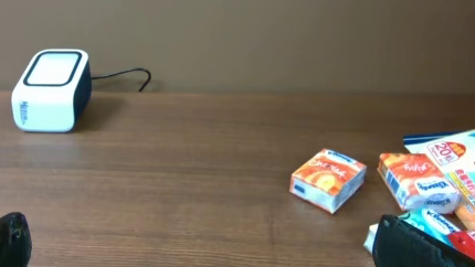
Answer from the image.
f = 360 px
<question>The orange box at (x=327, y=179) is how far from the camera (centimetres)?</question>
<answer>The orange box at (x=327, y=179) has a depth from the camera of 36.7 cm.</answer>
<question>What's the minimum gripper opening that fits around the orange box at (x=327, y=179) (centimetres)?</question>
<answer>Width-wise, the orange box at (x=327, y=179) comes in at 5.8 cm.</answer>
